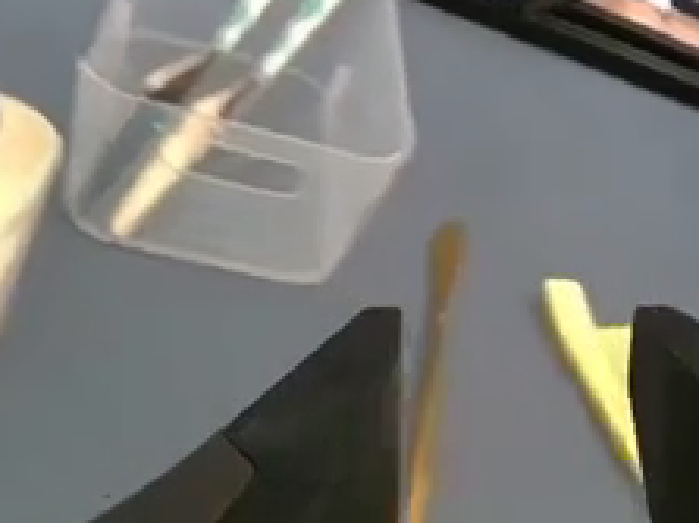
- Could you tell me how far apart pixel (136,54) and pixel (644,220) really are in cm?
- 30.9 centimeters
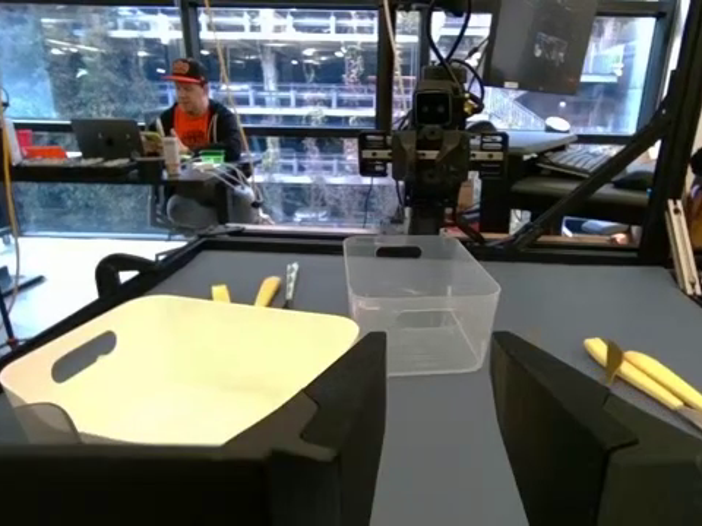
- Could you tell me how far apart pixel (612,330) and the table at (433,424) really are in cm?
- 27.3 centimeters
